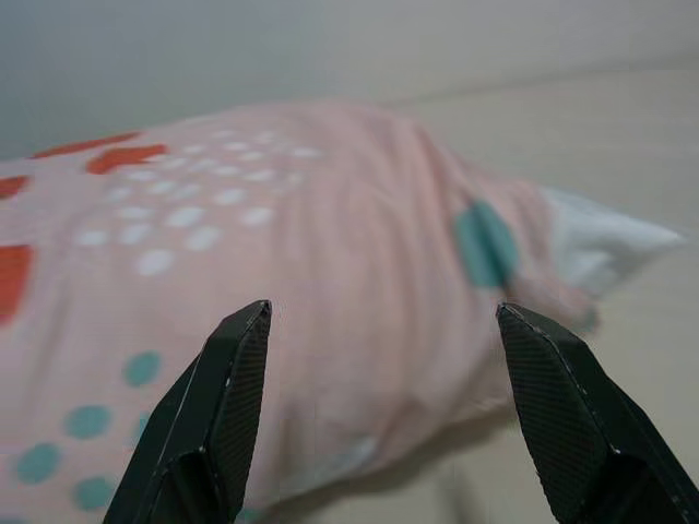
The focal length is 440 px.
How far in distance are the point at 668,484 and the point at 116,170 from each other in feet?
0.782

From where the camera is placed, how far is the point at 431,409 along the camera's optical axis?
0.170 meters

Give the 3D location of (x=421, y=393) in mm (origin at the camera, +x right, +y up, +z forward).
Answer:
(28, -52, 167)

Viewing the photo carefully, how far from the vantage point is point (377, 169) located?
0.751 feet

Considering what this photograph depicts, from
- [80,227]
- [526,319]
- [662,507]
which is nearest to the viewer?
[662,507]

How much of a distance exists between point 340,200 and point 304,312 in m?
0.062

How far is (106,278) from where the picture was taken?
0.551 ft

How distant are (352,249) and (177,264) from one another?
69 mm

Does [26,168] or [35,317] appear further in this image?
[26,168]

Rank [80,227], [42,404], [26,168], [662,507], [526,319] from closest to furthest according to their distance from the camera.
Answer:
[662,507], [526,319], [42,404], [80,227], [26,168]

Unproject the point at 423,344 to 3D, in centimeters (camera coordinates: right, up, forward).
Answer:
(2.9, -3.4, 17.2)

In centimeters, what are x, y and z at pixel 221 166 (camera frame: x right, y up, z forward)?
(-6.4, 4.6, 22.4)

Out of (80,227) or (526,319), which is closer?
(526,319)

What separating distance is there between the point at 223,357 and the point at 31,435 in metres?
0.103

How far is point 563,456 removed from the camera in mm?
80

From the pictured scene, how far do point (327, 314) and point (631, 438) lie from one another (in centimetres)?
11.2

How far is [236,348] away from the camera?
8.6 centimetres

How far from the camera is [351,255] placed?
18.3 centimetres

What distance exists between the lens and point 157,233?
0.598ft

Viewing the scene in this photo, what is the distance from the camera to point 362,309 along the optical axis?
0.170 meters

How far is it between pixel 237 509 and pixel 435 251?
140 mm

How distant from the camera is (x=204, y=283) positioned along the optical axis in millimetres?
169

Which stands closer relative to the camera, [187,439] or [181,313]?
[187,439]
